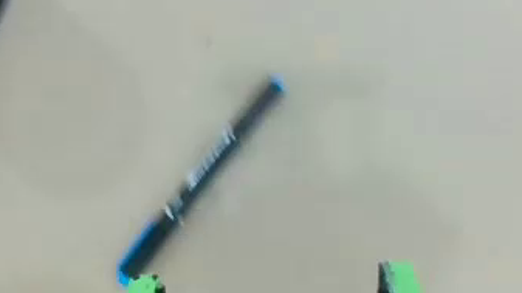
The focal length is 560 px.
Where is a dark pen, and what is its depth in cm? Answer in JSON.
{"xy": [200, 179], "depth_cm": 27.8}
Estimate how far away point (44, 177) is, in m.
0.282
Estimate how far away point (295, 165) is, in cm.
28.6
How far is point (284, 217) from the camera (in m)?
0.287
